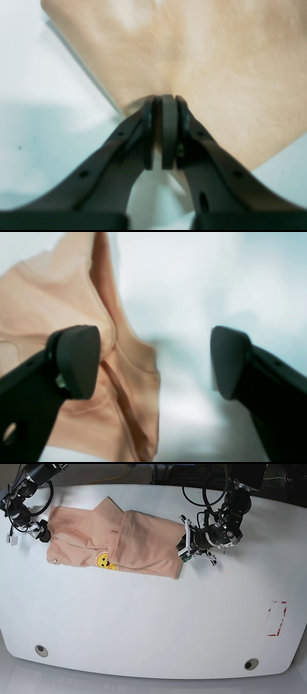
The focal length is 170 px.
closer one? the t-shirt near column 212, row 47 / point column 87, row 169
point column 87, row 169

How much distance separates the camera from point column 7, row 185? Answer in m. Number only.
0.129

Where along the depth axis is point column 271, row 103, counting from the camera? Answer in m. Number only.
0.132

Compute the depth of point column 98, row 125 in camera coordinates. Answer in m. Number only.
0.125

